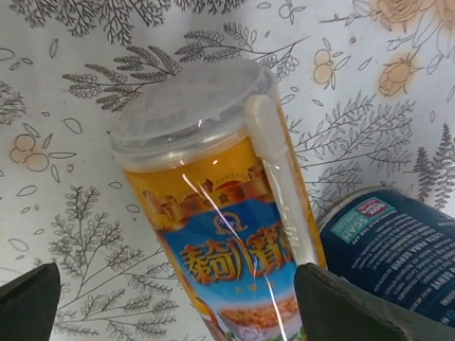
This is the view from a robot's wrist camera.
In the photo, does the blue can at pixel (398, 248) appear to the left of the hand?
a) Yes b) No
b
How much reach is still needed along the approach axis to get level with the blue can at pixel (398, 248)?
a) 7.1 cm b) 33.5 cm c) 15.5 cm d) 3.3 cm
d
